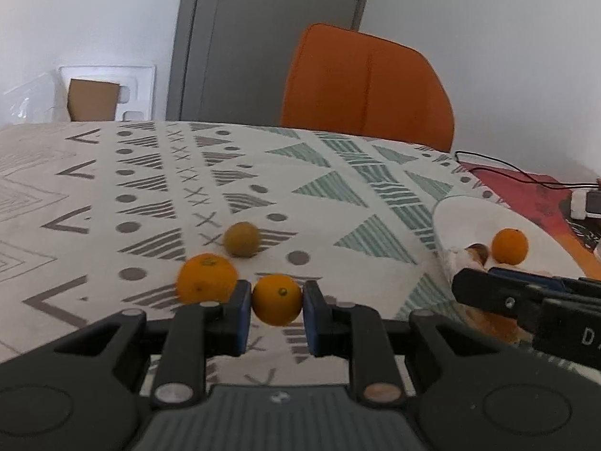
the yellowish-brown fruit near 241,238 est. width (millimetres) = 27
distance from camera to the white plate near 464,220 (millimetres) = 338
